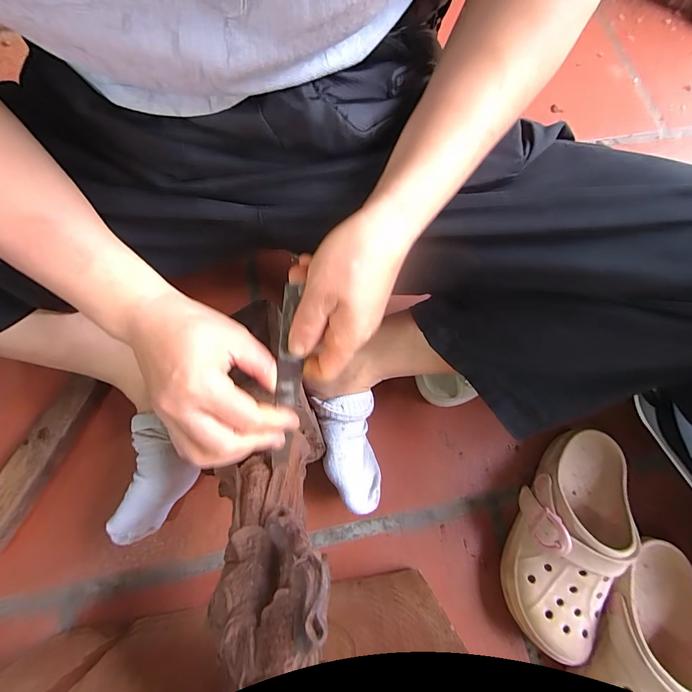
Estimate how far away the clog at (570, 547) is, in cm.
42.0
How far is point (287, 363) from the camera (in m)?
0.28
